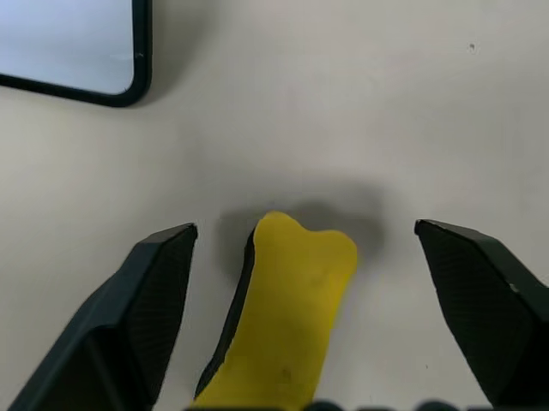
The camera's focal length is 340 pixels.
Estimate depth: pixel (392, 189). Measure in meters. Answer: 0.123
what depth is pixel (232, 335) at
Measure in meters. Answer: 0.113
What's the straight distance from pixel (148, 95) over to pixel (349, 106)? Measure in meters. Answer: 0.071
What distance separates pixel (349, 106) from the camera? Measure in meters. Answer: 0.122
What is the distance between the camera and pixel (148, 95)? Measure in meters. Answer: 0.117
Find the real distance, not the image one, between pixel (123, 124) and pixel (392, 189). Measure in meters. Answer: 0.099
